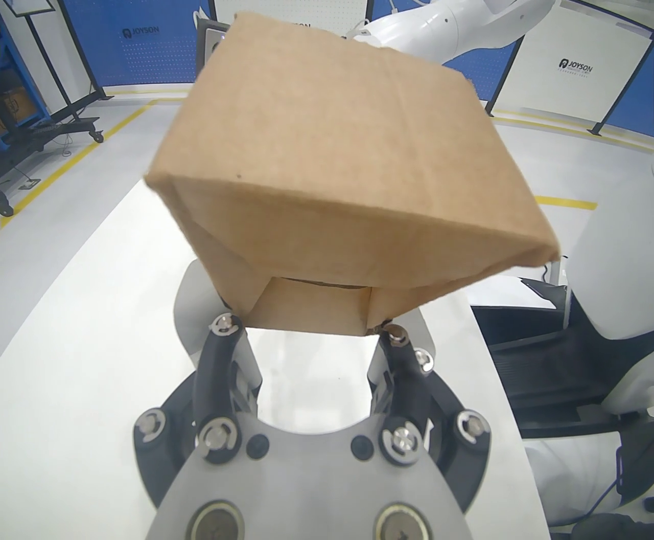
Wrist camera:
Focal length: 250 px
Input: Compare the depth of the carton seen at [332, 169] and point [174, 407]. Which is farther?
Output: Point [174, 407] is more distant.
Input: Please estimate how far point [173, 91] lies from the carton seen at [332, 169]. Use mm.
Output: I get 3720 millimeters.
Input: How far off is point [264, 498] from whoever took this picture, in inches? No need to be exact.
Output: It's 2 inches away.
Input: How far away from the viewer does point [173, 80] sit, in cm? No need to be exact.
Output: Around 258 centimeters.
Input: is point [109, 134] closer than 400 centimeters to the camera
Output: yes
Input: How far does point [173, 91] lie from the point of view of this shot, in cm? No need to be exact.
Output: 267 centimeters, roughly.
